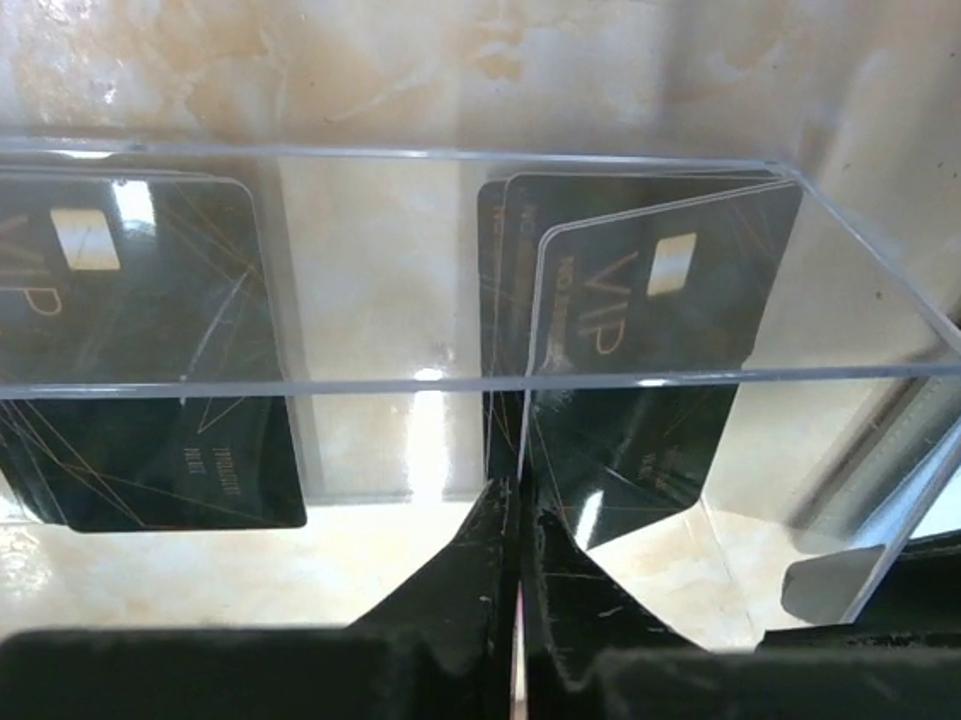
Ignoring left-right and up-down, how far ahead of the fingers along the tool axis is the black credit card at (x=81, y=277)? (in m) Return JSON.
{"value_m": 0.021}

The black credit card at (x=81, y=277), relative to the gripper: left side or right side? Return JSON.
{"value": "left"}

